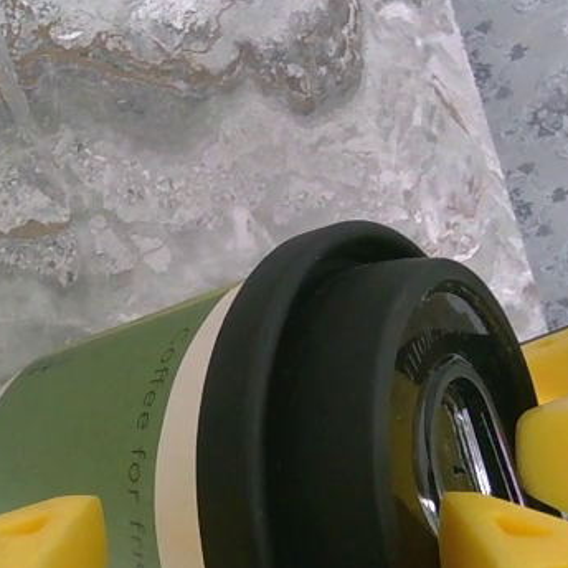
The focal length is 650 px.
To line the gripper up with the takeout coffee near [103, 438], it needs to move 29 millimetres left.
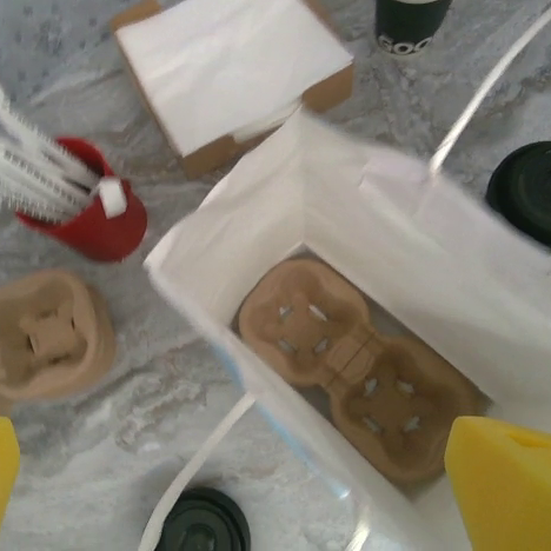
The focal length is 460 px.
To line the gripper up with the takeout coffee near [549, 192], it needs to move 234 millimetres right.
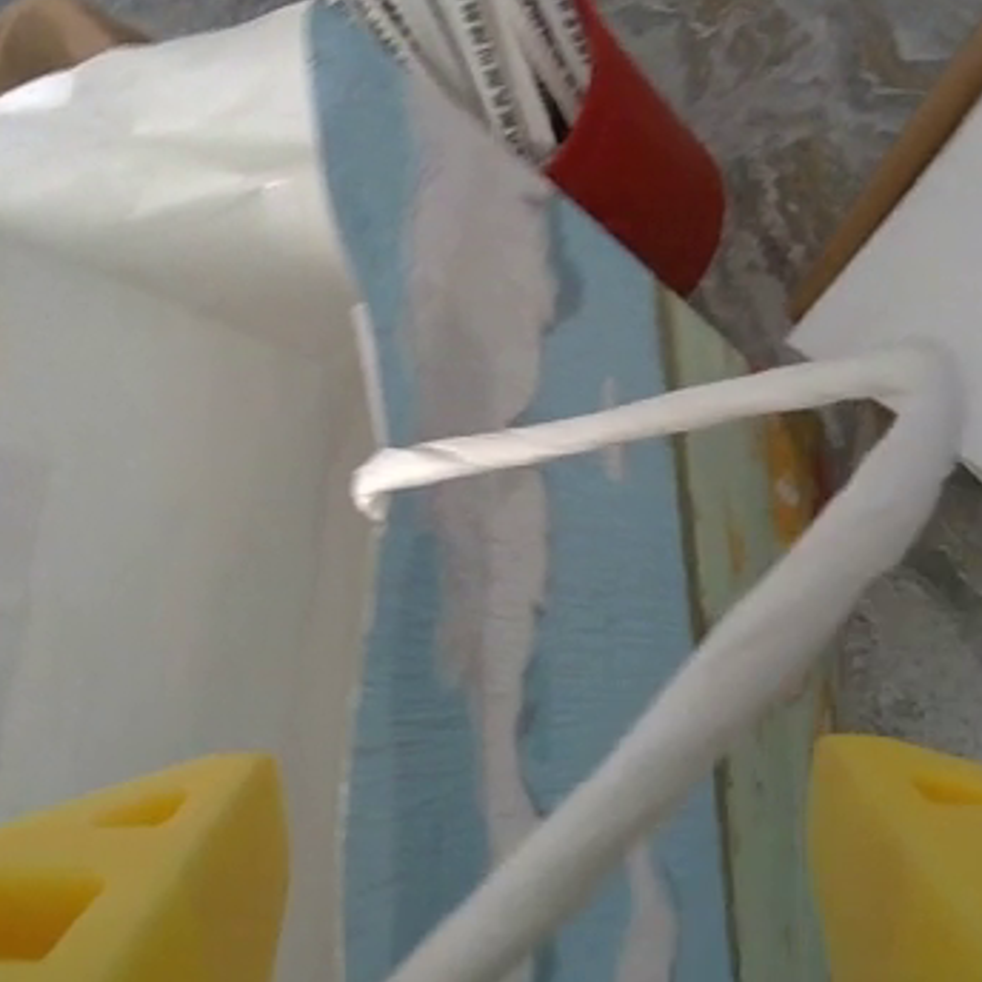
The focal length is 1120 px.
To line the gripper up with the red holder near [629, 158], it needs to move 30 millimetres right.
